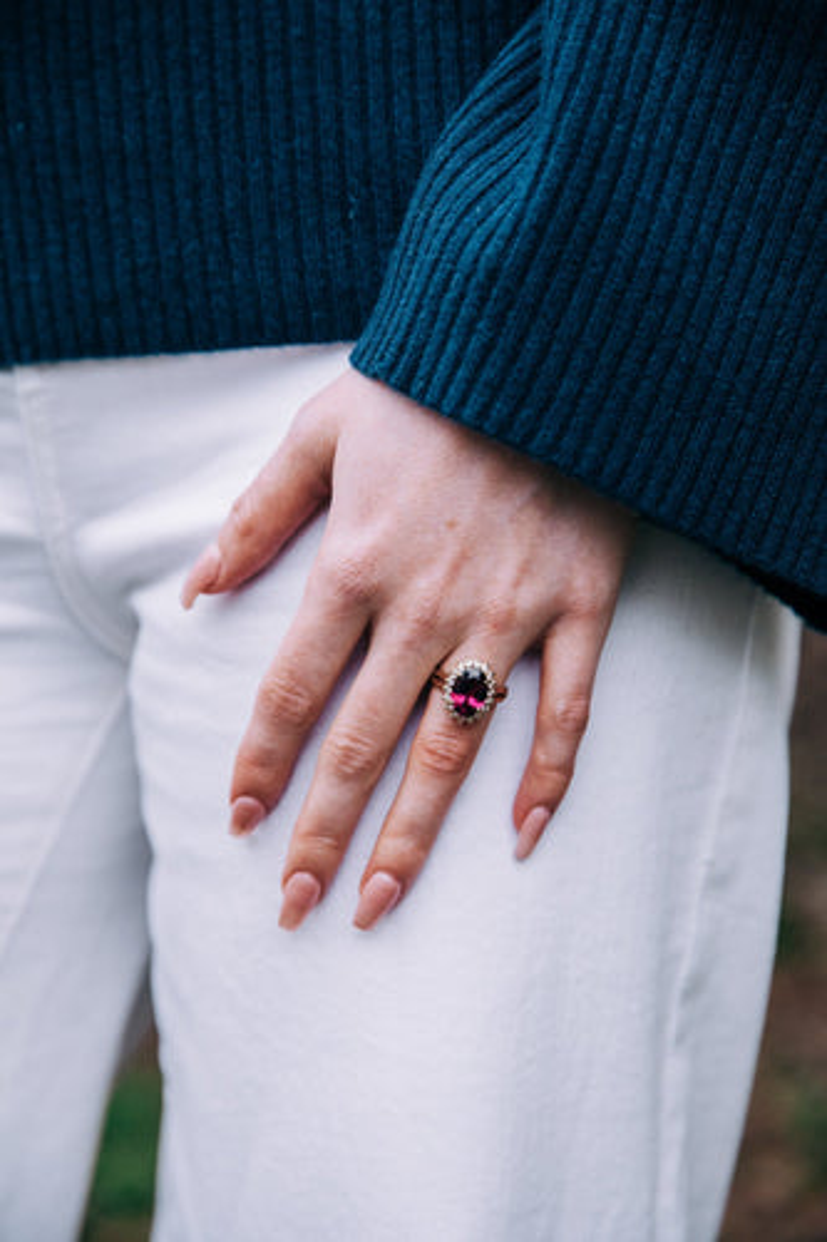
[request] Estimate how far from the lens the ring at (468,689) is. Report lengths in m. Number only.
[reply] 0.470
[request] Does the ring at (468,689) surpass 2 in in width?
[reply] no
